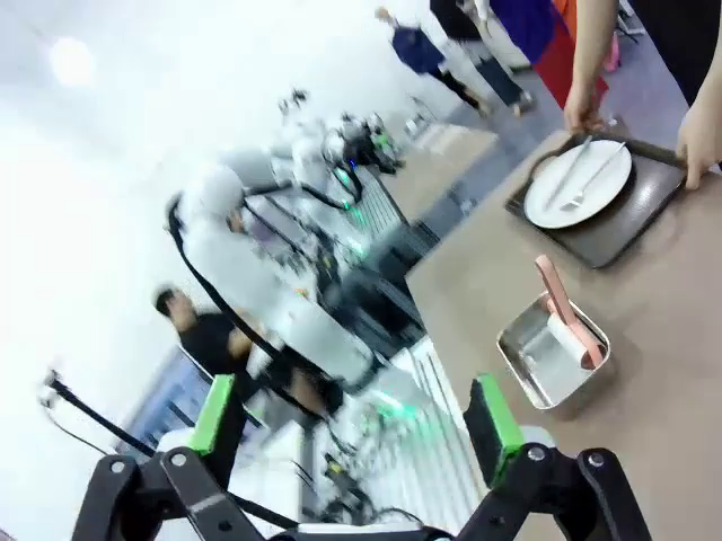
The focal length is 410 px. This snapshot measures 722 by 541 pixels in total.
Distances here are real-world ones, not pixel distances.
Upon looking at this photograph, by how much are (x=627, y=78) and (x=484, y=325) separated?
280.5 cm

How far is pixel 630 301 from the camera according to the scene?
1.639ft

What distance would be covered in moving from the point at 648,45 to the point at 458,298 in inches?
124.12

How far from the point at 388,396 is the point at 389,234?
3.674 feet

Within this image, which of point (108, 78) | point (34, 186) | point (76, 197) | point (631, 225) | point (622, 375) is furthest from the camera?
point (108, 78)

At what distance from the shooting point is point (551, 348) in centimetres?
57.0

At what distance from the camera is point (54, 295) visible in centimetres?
258.4

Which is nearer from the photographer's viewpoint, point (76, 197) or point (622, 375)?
point (622, 375)

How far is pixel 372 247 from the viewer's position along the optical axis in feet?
6.533

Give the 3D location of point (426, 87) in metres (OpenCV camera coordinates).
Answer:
(0.733, -2.187, 4.290)

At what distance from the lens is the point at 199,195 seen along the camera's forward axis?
828mm

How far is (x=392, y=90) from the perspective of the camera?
166.68 inches

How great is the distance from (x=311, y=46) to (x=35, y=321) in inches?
144.20

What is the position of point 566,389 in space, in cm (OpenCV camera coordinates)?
(28.2, 15.4, 50.2)

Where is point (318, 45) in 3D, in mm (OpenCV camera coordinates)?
(-466, -2456, 3812)

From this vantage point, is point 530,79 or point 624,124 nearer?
point 624,124

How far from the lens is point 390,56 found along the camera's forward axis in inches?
158.57

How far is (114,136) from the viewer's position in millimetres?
3811

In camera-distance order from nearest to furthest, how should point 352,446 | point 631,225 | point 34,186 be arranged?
point 631,225 < point 352,446 < point 34,186

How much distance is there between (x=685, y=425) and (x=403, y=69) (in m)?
4.540

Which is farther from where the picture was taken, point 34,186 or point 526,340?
point 34,186

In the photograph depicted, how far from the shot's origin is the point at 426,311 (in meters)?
0.916

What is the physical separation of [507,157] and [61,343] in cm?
379.4
